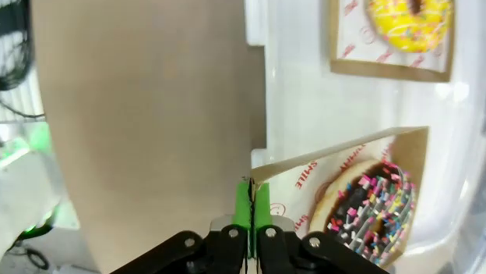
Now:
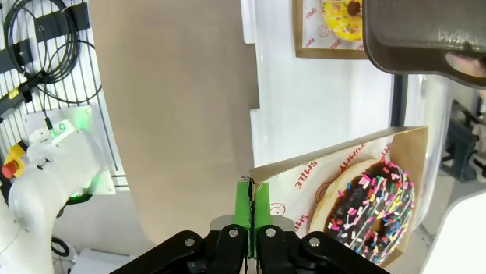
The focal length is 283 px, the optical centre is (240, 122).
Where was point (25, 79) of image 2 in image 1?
out of view
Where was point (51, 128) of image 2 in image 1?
[2, 146]
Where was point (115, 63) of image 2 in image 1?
[60, 70]
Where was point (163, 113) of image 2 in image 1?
[122, 146]
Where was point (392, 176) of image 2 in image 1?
moved
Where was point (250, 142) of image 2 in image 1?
hidden
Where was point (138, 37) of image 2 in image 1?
[89, 32]
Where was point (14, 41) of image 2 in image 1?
out of view
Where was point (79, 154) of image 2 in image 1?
[32, 182]
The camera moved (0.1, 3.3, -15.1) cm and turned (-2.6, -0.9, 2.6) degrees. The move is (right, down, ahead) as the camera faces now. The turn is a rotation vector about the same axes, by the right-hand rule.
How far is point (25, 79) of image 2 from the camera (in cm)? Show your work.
In image 1: out of view, so can't triangulate
Estimated depth ~ 55.4 cm
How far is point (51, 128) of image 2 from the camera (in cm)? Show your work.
In image 1: (2, 146)
Lens distortion: too large to triangulate
Estimated depth ~ 55.5 cm
